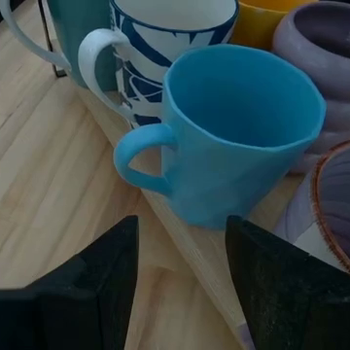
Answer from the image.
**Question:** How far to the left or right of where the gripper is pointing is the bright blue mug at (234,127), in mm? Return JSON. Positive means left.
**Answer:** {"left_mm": -43}

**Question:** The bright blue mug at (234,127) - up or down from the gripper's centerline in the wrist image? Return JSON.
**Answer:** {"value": "up"}

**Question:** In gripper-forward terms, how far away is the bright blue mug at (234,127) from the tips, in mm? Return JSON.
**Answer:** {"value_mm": 126}

